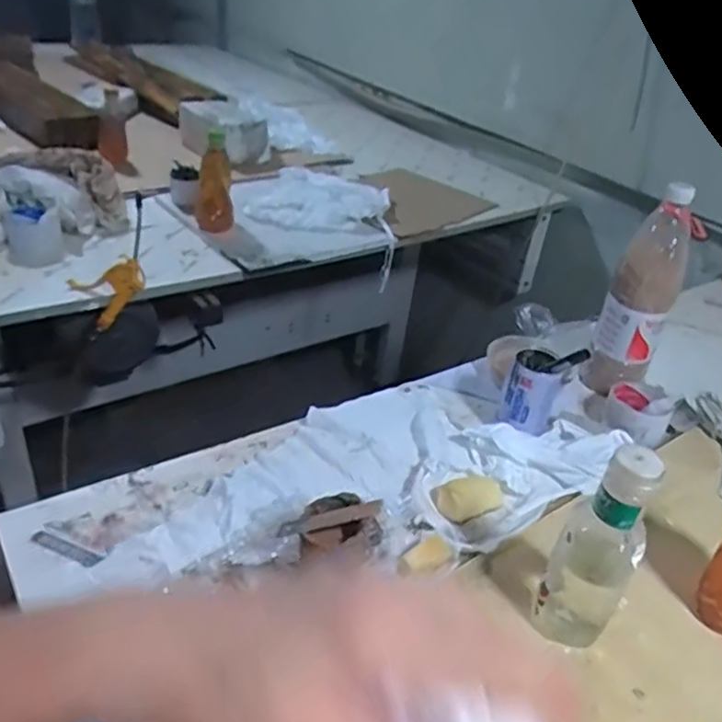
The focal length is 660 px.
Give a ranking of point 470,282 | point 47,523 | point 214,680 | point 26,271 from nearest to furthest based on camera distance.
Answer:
point 214,680, point 47,523, point 26,271, point 470,282

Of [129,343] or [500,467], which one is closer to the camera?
[500,467]

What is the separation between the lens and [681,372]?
3.520 ft

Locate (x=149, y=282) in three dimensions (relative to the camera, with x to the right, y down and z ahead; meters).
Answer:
(-0.331, -0.123, 1.039)

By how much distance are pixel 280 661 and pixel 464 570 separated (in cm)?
45.7

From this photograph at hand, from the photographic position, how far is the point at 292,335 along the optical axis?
186.4cm

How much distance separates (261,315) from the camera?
5.748 feet

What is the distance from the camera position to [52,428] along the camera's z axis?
1704 mm

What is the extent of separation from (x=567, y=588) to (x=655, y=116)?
1.12m

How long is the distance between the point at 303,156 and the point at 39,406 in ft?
2.86

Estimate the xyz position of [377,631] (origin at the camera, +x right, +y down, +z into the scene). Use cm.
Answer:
(0.6, 9.0, 22.0)

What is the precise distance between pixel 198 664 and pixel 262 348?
1.64 metres

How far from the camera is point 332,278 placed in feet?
5.75

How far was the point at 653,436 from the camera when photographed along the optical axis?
2.789ft

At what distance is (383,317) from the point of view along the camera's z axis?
202.5 cm

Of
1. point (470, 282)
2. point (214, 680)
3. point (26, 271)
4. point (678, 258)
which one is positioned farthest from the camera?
point (470, 282)

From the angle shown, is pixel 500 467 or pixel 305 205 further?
pixel 305 205

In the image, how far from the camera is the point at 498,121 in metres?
1.75

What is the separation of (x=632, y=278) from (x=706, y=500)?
0.969 feet

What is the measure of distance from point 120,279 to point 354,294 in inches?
35.78

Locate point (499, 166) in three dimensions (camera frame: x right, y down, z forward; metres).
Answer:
(0.368, -0.514, 1.750)

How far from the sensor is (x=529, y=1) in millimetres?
1535

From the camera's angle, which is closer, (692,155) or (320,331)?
(692,155)
